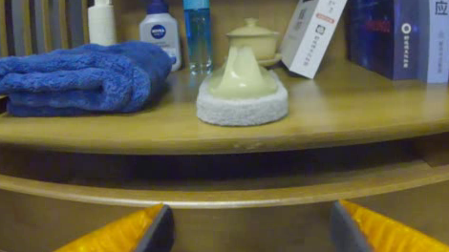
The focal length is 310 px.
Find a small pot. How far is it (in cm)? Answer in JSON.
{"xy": [249, 36], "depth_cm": 43.1}
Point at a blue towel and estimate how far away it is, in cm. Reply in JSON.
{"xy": [88, 79], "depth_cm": 25.0}
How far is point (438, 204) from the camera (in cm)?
14.9
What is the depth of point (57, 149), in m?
0.213
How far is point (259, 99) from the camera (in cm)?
23.1
